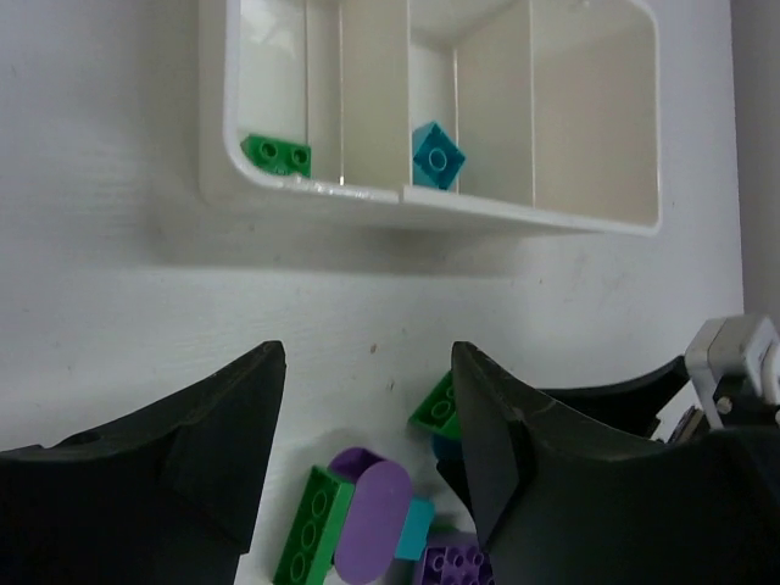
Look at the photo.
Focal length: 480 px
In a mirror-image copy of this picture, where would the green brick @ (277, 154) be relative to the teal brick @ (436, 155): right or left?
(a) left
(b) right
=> (b)
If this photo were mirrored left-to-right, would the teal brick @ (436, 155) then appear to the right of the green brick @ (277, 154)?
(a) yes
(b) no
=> (b)
